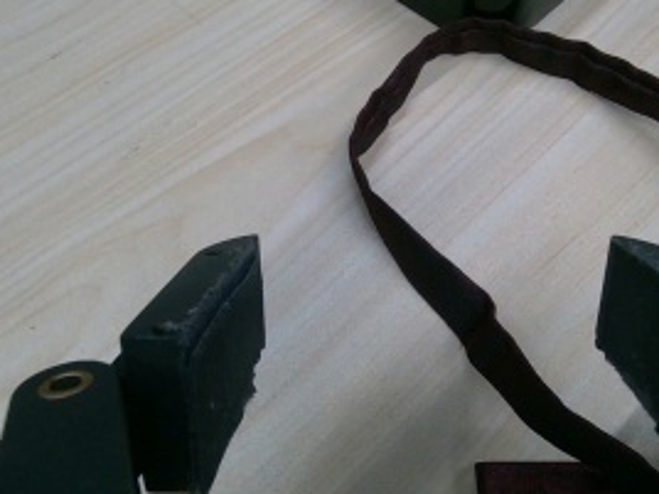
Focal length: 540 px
distance from camera to the strap at (480, 318)?
Answer: Somewhere near 5.5 inches.
Range to the surface at (306, 256)?
Answer: About 6.2 inches from the camera.
Tell me the distance from the camera to the surface at (419, 382).
Answer: It's roughly 5.5 inches from the lens.
Are the camera and the surface at (500, 492) separated by more than 3.6 inches? Yes or no?
Answer: yes
What distance is the surface at (239, 301) from the camera at?
Answer: It's about 3.4 inches away.
